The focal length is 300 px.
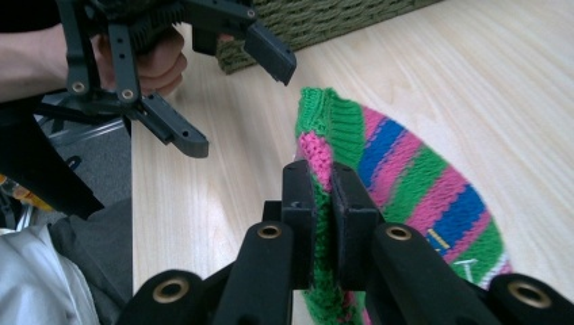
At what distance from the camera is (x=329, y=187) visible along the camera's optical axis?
0.313 ft

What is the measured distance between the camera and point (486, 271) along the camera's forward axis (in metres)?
0.144

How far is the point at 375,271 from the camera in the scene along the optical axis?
0.073 m

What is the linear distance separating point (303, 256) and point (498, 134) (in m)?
0.215

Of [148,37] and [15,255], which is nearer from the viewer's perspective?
[148,37]

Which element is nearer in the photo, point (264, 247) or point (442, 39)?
point (264, 247)

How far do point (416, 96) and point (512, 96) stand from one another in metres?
0.072

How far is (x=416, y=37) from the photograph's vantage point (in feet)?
0.942

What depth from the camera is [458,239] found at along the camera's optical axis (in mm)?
153

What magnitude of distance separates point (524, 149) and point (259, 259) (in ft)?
0.764

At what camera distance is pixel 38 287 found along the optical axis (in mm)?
302

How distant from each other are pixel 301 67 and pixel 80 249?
33.6 cm

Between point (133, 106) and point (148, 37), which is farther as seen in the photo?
point (148, 37)

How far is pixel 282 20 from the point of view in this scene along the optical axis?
278 mm

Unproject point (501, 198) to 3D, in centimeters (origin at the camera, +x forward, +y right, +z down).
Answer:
(19.5, 14.4, 2.4)

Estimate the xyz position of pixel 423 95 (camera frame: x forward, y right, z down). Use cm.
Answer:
(25.0, 11.6, -5.7)

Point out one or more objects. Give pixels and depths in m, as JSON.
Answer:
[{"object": "basket", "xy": [318, 20], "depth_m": 0.287}]

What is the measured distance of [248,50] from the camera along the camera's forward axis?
20.5 cm
